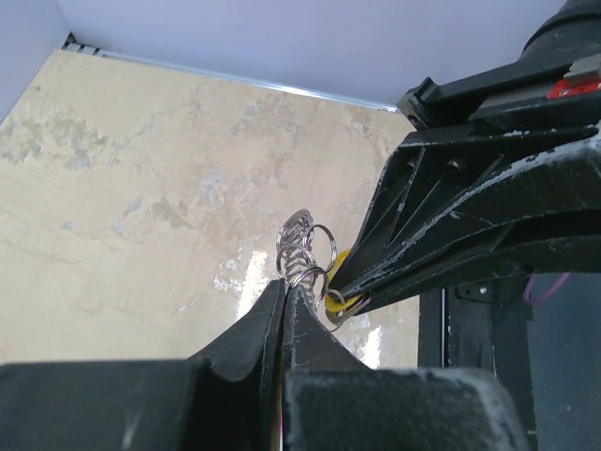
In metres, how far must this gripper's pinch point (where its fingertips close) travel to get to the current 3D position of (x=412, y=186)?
0.070

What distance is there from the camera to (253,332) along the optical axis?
9.1 cm

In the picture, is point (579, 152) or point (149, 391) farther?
point (579, 152)

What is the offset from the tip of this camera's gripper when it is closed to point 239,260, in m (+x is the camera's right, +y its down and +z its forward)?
(-0.088, 0.022, 0.380)

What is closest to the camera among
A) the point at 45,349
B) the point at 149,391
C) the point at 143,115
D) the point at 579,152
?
the point at 149,391

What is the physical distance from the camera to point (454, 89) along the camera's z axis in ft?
0.483

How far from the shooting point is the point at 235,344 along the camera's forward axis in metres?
0.084

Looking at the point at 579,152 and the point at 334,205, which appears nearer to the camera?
the point at 579,152

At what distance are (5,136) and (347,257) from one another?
66.5cm

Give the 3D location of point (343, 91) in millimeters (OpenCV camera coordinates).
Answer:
(73, -271, 723)

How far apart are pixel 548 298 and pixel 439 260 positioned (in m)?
0.504

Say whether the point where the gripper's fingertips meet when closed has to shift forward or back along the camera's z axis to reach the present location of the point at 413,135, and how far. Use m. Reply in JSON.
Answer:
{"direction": "forward", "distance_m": 0.022}

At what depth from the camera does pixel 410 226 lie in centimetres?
15.5

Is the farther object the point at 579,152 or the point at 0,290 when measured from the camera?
the point at 0,290

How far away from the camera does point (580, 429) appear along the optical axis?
46.2 cm

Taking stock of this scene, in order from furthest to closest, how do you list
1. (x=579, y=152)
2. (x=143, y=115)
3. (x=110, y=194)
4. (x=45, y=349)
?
(x=143, y=115) → (x=110, y=194) → (x=45, y=349) → (x=579, y=152)

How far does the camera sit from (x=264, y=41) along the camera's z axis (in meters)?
0.658

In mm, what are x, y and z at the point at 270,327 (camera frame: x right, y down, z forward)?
(-9, 26, 95)

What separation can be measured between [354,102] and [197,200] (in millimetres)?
349

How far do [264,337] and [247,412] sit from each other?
1.52 inches

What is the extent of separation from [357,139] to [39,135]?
52.6 centimetres

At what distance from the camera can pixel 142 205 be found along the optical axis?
0.552 meters

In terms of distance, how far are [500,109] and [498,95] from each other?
0.043 ft

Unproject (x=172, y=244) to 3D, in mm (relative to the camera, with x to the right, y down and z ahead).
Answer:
(-195, 24, 530)

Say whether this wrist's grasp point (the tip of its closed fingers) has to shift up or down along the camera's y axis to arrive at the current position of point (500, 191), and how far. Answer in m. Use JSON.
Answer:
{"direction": "up", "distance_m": 0.036}

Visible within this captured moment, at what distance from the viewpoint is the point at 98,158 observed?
0.580m

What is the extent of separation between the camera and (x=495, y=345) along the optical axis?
1.640 feet
